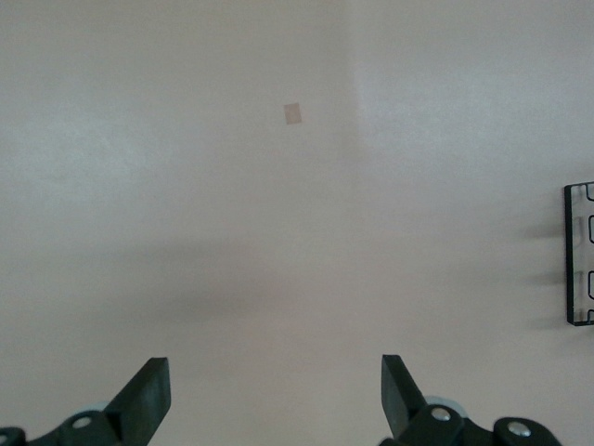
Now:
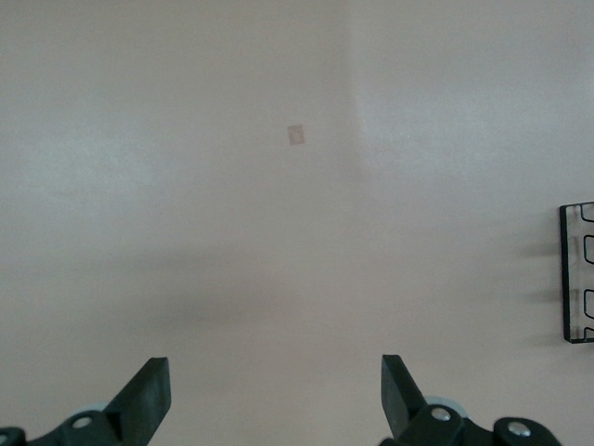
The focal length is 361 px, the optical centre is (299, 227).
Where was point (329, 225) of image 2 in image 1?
[327, 207]
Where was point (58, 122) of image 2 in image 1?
[47, 102]
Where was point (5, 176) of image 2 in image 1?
out of view
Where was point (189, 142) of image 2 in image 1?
[183, 122]
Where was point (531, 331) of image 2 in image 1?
[534, 314]
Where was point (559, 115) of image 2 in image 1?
[565, 91]
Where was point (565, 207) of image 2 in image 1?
[570, 187]
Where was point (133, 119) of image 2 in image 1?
[124, 99]
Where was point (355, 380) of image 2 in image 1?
[354, 365]
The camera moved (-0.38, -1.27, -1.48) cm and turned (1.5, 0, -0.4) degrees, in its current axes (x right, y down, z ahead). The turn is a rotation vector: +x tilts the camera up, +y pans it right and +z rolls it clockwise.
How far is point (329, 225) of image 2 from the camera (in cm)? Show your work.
Same point in image 1: (327, 207)
Lens distortion: small
Corrected for the turn = (327, 207) rotated by (-1.5, 0, 0.4) degrees = (327, 217)
Disparity in y = 217 - 225 = -8 px, too small to triangulate
Depth by eye ≈ 58.0 cm
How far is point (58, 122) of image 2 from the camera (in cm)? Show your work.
Same point in image 1: (47, 102)
Lens distortion: small
Corrected for the turn = (47, 102) rotated by (-1.5, 0, 0.4) degrees = (50, 111)
Disparity in y = 111 - 122 = -11 px
Pixels from centre = 111 - 227 = -116 px
Depth = (focal length · move down - pixels from centre · move ahead) / disparity = (361 · (-1.27) - (-116) · (-1.48)) / (-11) = (-458.47 - 171.68) / (-11) = -630.15 / (-11) = 57.3 cm
